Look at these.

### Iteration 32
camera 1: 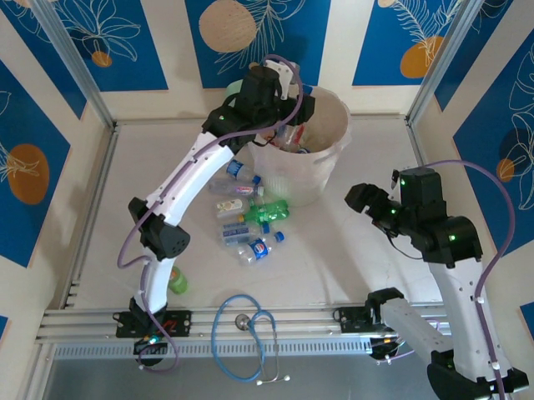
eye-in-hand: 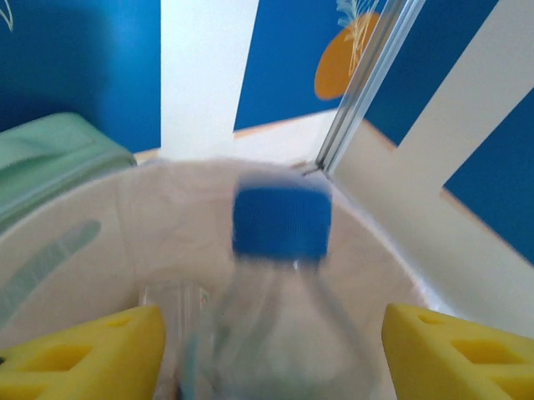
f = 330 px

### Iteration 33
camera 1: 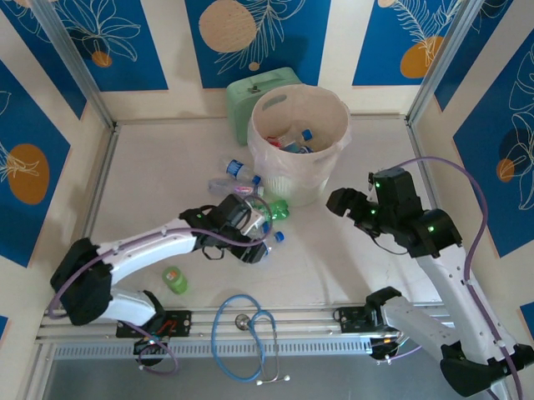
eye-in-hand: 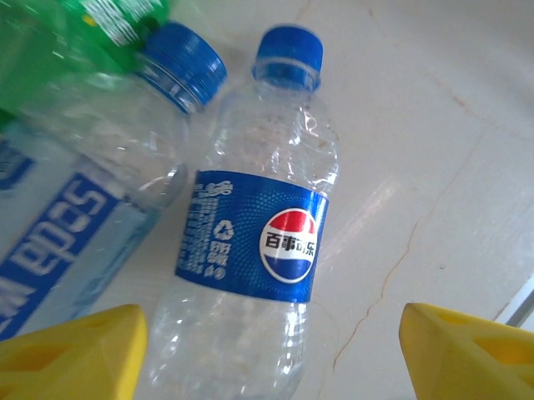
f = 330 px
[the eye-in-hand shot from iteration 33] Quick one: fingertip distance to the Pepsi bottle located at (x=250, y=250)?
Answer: about 25 mm
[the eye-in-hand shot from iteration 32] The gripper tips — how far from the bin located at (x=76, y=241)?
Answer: about 183 mm
